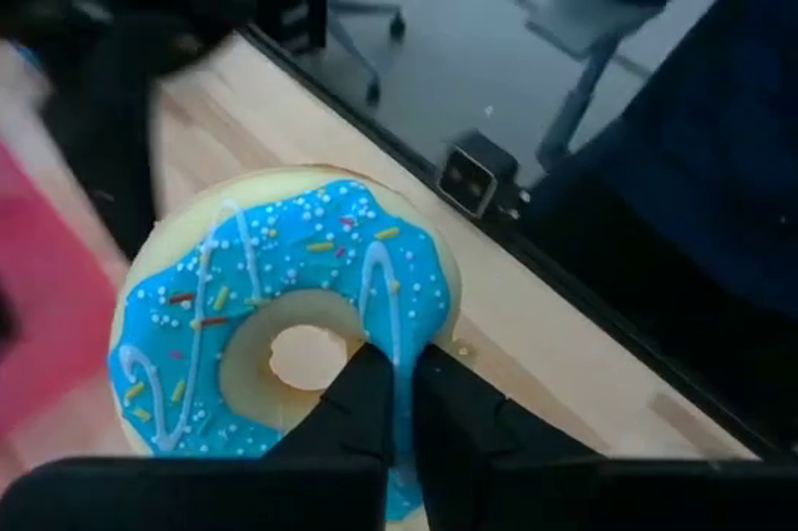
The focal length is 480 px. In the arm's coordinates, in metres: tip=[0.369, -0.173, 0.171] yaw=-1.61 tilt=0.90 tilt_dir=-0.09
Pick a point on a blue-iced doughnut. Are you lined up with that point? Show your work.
Blue-iced doughnut: at (276, 325)
Where the gripper would land if lowered vertically: (400, 355)
Gap right in the image ≈ -0.027 m
Gap up in the image ≈ 0.002 m
Image right, in the arm's axes = (cos(yaw), sin(yaw)) = (cos(-1.61), sin(-1.61)) = (-0.039, -0.999)
Image up, in the arm's axes = (-sin(yaw), cos(yaw)) = (0.999, -0.039)
Move = gap right · image right + gap up · image up = -0.027 · (-0.039, -0.999) + 0.002 · (0.999, -0.039) = (0.003, 0.027) m
New position = tip + move = (0.369, -0.173) + (0.003, 0.027) = (0.372, -0.146) m
Length of the move = √(0.003² + 0.027²) = 0.027 m
Lined up (within 0.02 m)? 0.027 ≥ 0.02, so no
